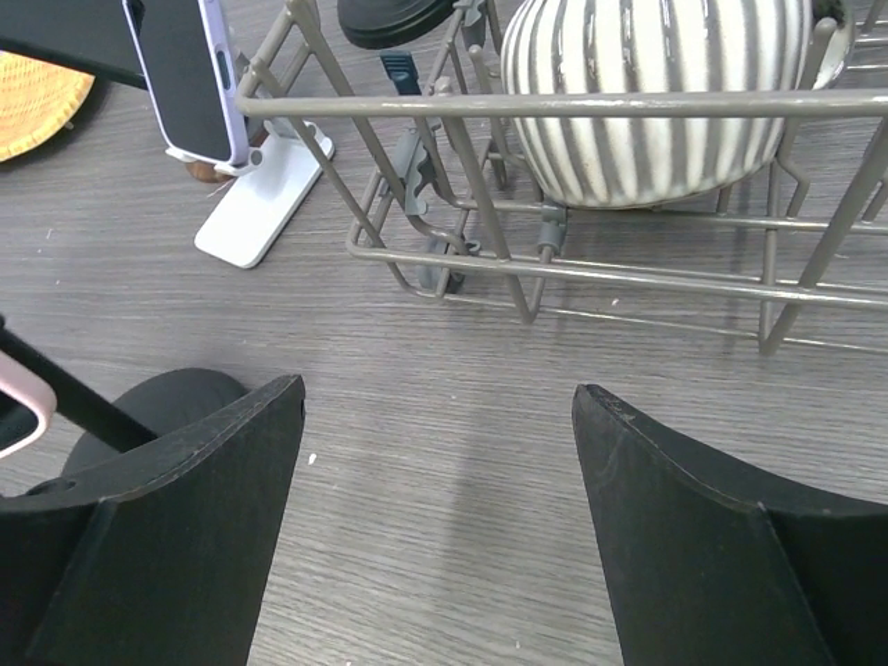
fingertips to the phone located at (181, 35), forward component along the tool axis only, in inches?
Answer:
8.9 inches
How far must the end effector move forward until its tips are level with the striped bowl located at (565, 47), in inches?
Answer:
3.5 inches
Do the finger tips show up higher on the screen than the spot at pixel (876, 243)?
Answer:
no
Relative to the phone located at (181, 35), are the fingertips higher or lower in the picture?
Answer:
lower
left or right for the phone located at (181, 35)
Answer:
left
